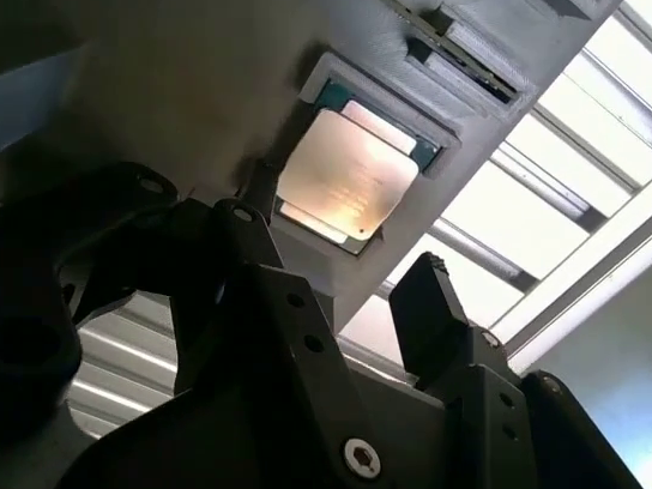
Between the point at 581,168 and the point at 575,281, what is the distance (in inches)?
2.30

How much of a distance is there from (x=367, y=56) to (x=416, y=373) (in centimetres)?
10.5

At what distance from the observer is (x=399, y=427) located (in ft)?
0.261

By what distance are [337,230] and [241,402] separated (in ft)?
0.382

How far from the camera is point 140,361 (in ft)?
0.807

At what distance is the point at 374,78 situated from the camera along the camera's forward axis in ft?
0.541

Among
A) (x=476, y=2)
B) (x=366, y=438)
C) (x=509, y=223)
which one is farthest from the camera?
(x=509, y=223)

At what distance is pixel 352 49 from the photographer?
0.528ft

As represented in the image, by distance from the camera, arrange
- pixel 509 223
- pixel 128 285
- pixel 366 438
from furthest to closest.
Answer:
pixel 509 223, pixel 128 285, pixel 366 438

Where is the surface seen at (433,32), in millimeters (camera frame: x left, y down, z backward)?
(-33, -66, -147)

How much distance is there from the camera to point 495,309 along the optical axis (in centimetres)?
23.0

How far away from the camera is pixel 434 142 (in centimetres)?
17.0

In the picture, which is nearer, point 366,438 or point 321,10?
point 366,438

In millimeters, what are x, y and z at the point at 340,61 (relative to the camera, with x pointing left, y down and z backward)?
(-5, -60, -154)

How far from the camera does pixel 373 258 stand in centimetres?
20.4

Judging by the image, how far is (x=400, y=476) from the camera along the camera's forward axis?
0.070 meters

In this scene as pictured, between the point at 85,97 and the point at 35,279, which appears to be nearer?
the point at 35,279

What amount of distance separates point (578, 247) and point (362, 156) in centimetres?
11.5

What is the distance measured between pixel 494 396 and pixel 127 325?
194 mm

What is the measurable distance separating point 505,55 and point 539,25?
0.045 ft

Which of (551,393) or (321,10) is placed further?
(321,10)

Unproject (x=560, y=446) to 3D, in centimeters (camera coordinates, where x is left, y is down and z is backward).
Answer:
(-4.8, 4.1, -9.5)

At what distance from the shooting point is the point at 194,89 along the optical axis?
0.168m
